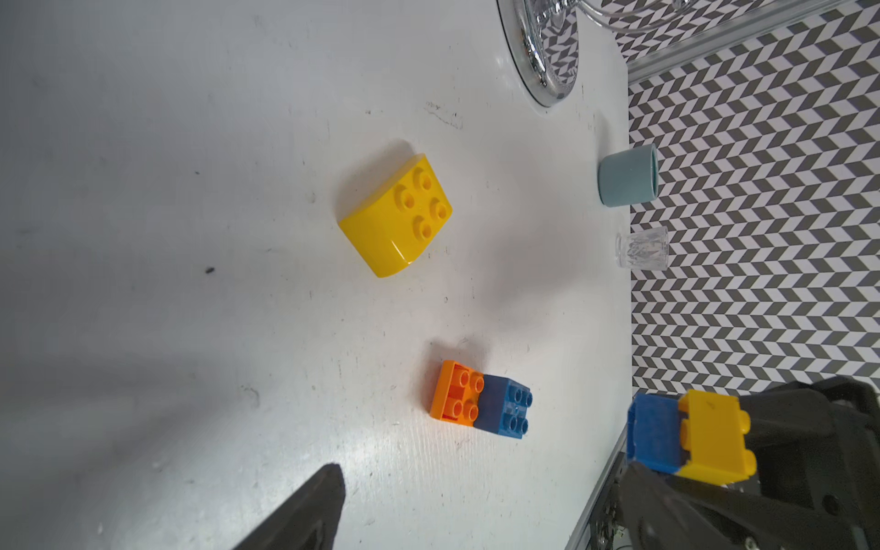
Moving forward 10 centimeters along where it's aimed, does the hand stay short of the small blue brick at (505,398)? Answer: No.
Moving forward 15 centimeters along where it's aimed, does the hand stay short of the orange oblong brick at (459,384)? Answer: No.
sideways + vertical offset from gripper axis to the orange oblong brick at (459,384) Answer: Left: 0.1 centimeters, down: 4.2 centimeters.
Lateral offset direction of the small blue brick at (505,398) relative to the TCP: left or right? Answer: Right.
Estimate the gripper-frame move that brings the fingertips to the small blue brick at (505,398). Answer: Right: 2.7 centimeters, down: 5.5 centimeters, forward: 8.3 centimeters.
